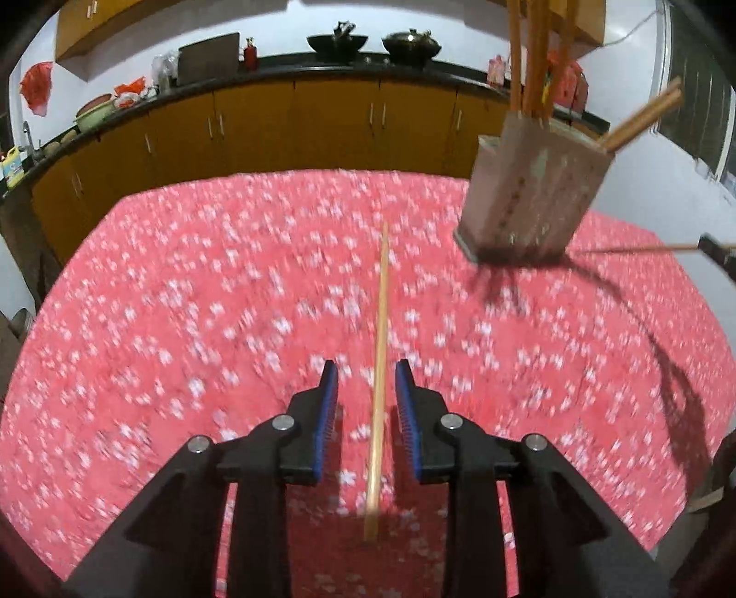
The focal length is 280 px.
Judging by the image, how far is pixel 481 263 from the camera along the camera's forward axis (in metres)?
0.252

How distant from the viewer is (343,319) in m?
0.198

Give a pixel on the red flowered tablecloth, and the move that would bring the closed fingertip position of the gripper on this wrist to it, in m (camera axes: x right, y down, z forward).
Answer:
(184, 322), offset (-0.138, -0.018, 0.051)

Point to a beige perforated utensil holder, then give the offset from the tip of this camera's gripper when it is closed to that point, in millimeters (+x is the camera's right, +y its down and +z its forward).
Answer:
(529, 203), offset (140, -118, 73)

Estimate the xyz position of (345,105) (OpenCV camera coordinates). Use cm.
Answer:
(-9.9, -88.3, 105.8)

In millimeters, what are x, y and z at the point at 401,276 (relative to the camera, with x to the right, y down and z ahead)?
(28, -19, 231)

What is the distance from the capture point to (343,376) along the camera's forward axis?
168mm

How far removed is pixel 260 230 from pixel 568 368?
30.4 cm

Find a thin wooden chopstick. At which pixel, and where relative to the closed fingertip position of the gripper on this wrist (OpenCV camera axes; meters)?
(381,350), offset (0.009, -0.002, 0.051)

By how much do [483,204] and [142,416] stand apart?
30.6 cm

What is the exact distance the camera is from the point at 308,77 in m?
0.928

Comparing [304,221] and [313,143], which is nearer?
[304,221]

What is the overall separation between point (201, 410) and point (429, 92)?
4.679 feet

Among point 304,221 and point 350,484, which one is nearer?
point 350,484

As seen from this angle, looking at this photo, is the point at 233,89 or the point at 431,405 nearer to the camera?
the point at 431,405

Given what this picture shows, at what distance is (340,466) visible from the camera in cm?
13.1

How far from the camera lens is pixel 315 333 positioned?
0.617ft

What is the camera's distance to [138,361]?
0.503 ft

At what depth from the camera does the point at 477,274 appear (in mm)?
241

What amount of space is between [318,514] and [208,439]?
0.083 m
